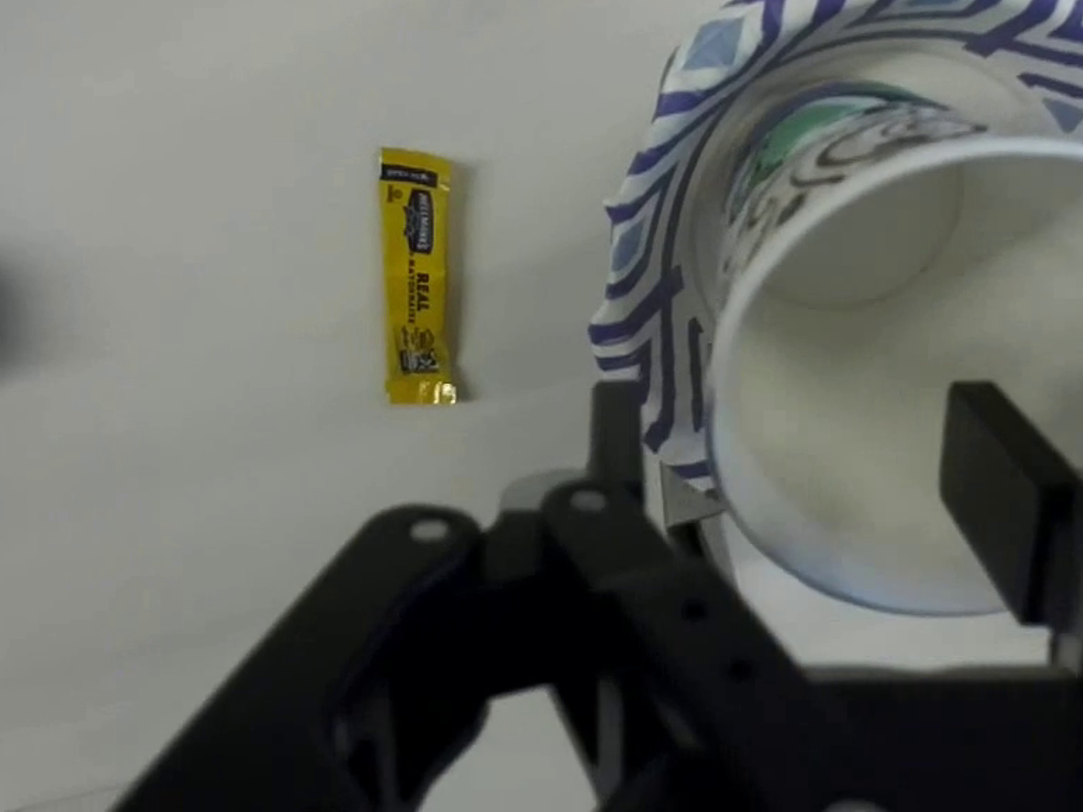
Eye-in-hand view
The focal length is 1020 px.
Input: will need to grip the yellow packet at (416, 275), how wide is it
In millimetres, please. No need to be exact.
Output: The yellow packet at (416, 275): about 27 millimetres.
